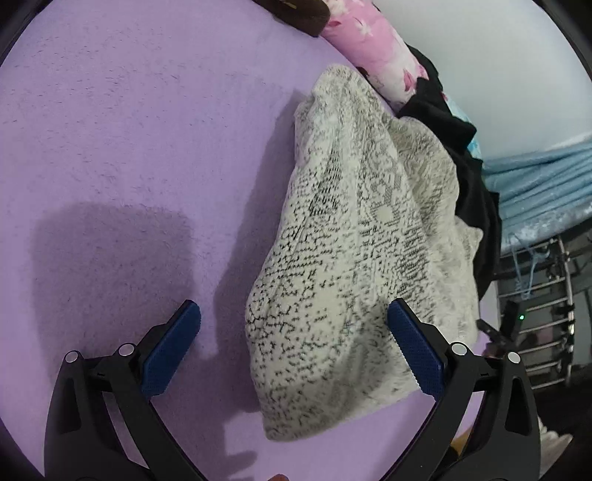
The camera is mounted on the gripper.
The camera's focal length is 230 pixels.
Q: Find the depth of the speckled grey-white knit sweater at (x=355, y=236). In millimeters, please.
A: 116 mm.
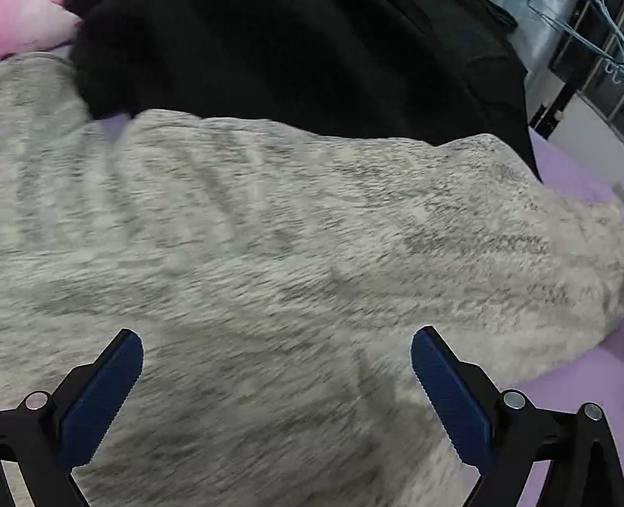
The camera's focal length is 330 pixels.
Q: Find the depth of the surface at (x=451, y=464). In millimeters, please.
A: 136 mm.
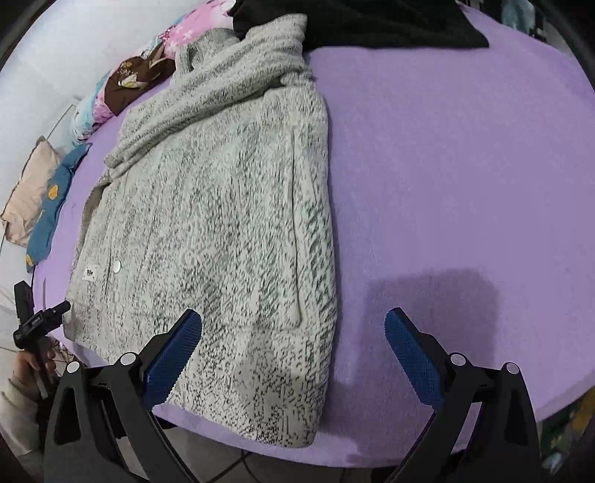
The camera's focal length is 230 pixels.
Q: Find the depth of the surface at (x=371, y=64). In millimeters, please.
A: 219 mm.
